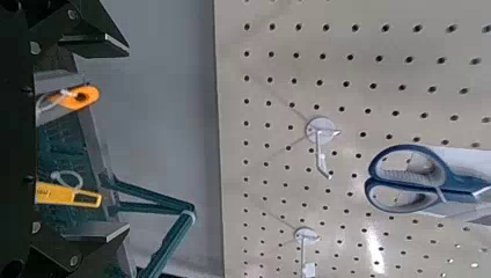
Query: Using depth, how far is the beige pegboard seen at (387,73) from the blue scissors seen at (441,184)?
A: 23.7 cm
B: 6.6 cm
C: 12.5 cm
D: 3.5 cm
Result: C
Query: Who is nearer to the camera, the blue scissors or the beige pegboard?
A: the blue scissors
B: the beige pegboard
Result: A
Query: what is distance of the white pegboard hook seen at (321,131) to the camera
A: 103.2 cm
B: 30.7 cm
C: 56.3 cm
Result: B
